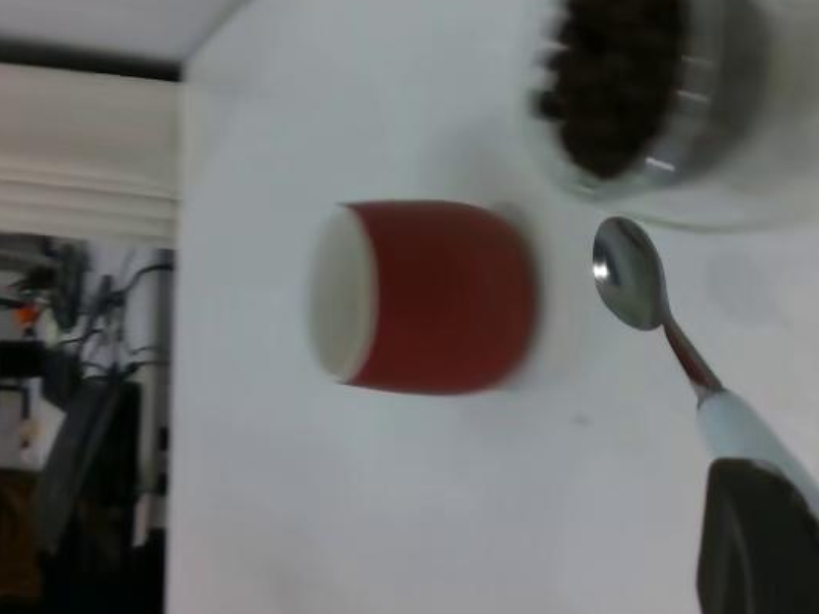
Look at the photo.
Would the claim 'the red cup sits to the left of the beans from the camera's view' be a mistake?
No
Would the claim 'the beans sits to the left of the red cup from the camera's view' be a mistake?
Yes
